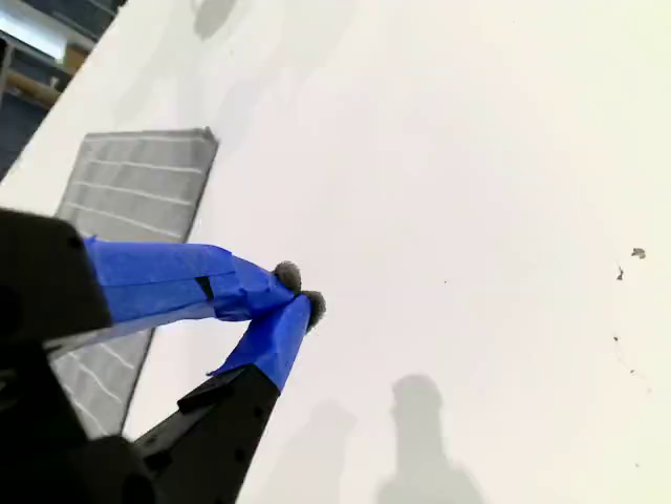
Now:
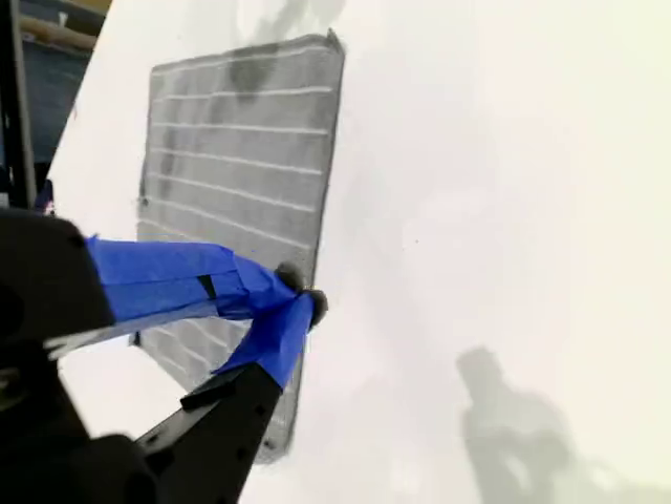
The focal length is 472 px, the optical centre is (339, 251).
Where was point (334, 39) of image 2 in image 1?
[210, 135]
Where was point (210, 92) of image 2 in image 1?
[120, 161]
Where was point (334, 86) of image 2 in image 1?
[204, 170]
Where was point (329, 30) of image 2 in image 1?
[207, 128]
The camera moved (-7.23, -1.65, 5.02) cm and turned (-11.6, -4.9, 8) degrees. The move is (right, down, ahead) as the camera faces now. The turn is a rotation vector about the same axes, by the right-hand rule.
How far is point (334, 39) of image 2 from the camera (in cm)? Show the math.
Match in image 1: (210, 135)
Lens distortion: small
Without the rotation = (210, 135) rotated by (11.6, 4.9, -8) degrees = (223, 49)
Parallax in x = 223 - 334 = -111 px
Pixels from centre = 223 - 339 = -116 px
Depth = (focal length * move right - pixels from centre * move ahead) / parallax = (472 * (-7.23) - (-116) * 5.02) / (-111) = (-3412.56 - (-582.32)) / (-111) = -2830.24 / (-111) = 25.5 cm
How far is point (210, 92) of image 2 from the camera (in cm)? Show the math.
Match in image 1: (120, 161)
Lens distortion: small
Without the rotation = (120, 161) rotated by (11.6, 4.9, -8) degrees = (140, 92)
Parallax in x = 140 - 210 = -70 px
Pixels from centre = 140 - 339 = -199 px
Depth = (focal length * move right - pixels from centre * move ahead) / parallax = (472 * (-7.23) - (-199) * 5.02) / (-70) = (-3412.56 - (-998.98)) / (-70) = -2413.58 / (-70) = 34.5 cm
